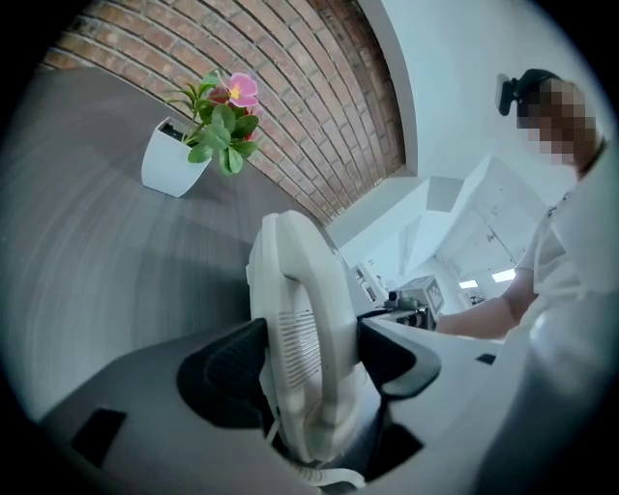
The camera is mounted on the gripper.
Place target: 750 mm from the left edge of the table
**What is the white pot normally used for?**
Holding a plant

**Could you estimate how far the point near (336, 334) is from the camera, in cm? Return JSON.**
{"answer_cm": 9.0}

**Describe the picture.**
A gripper holds a white object with a long curved handle above a grey surface, with a potted flowering plant, a brick wall and a person in white nearby.

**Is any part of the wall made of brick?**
Yes, it is

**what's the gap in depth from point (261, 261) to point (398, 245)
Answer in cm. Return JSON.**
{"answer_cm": 187.9}

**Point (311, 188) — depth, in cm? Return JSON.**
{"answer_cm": 69.6}

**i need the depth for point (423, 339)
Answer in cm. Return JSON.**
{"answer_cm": 6.2}

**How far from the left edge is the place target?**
750 mm

